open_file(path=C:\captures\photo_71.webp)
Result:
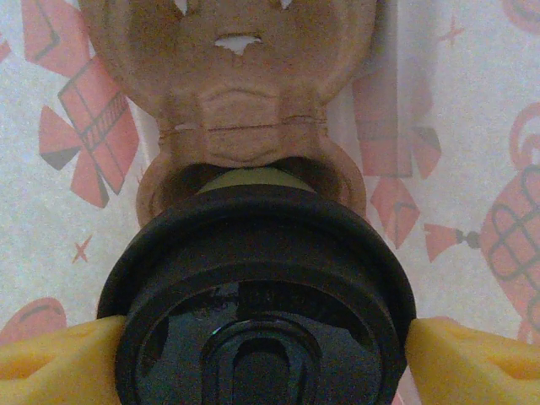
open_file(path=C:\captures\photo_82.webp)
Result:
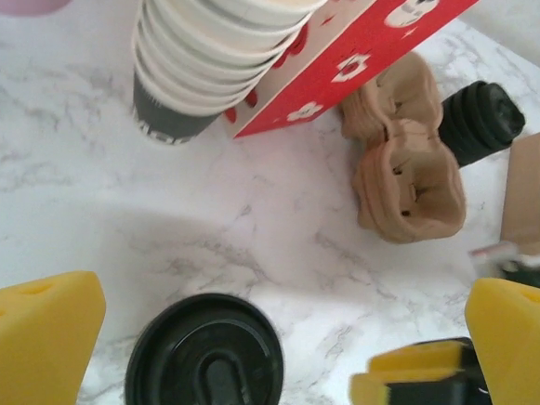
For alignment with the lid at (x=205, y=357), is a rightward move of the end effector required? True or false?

False

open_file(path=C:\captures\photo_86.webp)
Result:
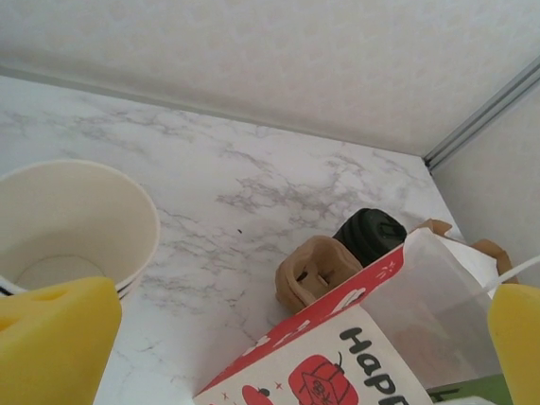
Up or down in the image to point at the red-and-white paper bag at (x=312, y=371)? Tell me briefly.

Go down.

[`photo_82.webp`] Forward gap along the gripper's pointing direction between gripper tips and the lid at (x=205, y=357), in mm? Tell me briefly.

The lid at (x=205, y=357): 50 mm.

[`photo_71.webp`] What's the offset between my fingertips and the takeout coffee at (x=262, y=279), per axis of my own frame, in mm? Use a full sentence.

Shift 2 mm to the left, 26 mm up and 10 mm back.

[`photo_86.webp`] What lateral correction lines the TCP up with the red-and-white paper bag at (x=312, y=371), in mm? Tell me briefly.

5 mm to the right or so.

